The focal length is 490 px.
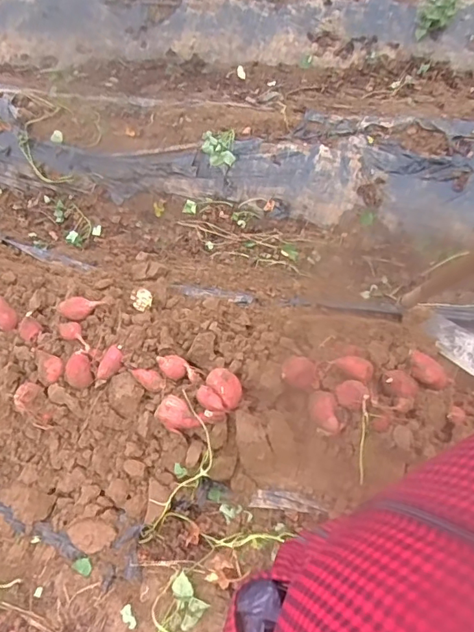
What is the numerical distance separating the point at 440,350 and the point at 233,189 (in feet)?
3.283

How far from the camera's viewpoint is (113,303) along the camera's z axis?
1575 mm

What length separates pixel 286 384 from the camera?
4.557 feet

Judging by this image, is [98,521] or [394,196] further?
[394,196]

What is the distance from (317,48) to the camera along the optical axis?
2417 mm

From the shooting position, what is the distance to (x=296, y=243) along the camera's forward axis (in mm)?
1924

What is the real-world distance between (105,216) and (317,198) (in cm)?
90.7

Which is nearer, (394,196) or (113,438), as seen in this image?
(113,438)

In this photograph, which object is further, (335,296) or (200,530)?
(335,296)

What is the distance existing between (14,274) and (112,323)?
0.519 metres

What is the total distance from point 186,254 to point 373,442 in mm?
1041

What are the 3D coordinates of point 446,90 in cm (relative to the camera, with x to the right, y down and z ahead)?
(94.3, -101.6, 222.5)

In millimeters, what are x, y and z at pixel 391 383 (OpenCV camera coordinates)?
(412, 178, 1342)

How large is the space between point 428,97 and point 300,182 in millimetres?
823

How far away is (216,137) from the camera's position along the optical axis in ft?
6.386

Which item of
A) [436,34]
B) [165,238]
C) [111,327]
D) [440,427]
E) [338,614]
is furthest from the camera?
[436,34]

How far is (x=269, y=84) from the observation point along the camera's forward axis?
2425mm

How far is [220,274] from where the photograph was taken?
1.839 meters

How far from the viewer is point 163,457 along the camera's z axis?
1396 millimetres

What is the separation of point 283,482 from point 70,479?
619mm

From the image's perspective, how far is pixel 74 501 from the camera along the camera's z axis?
4.705ft

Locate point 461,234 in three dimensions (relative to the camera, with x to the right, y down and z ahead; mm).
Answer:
(794, -289, 1772)

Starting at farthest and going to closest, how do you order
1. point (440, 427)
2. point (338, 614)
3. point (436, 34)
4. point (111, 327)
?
point (436, 34), point (111, 327), point (440, 427), point (338, 614)
